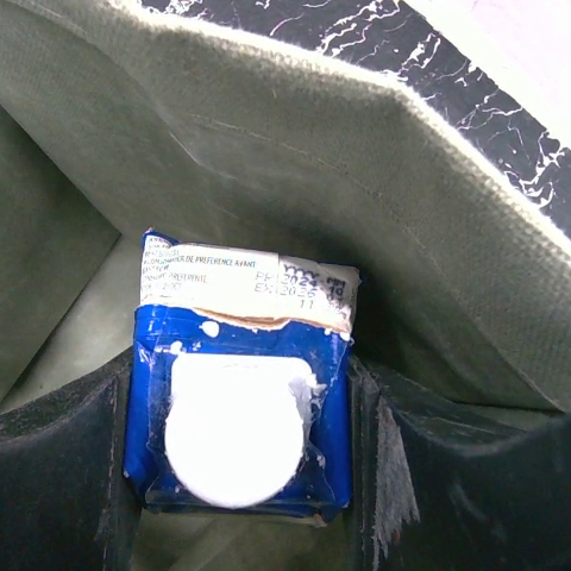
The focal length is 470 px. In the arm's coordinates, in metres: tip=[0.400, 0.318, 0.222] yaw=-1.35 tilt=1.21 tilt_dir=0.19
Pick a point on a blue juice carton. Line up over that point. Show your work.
Blue juice carton: pixel (238, 428)
Spot straight below the gripper: (249, 342)
Error right in the picture ≈ -0.006 m
Error up in the picture ≈ -0.029 m
Picture right, in the arm's axes = (cos(yaw), sin(yaw)) = (cos(-1.35), sin(-1.35)) = (0.219, -0.976)
Picture up, in the arm's axes = (-sin(yaw), cos(yaw)) = (0.976, 0.219)
Move = error right × picture right + error up × picture up = -0.006 × (0.219, -0.976) + (-0.029) × (0.976, 0.219) = (-0.030, 0.000) m
Goal = tip + move = (0.400, 0.318) + (-0.030, 0.000) = (0.370, 0.318) m
Length of the move = √((-0.030)² + 0.000²) = 0.030 m
Lined up already (within 0.02 m)? 0.030 ≥ 0.02, so no
